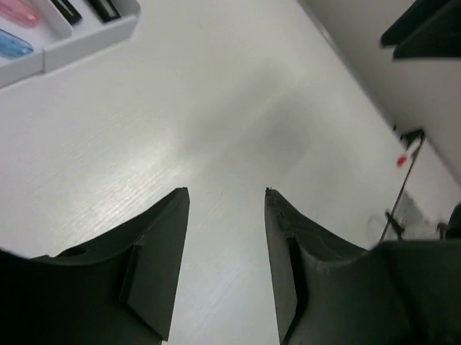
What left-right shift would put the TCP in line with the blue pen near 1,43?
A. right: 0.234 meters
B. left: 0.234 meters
B
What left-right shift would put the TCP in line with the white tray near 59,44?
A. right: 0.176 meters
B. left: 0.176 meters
B
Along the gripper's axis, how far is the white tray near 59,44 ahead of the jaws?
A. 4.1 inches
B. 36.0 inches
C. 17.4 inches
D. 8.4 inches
D
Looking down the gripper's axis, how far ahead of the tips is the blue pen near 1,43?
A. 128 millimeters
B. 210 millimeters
B
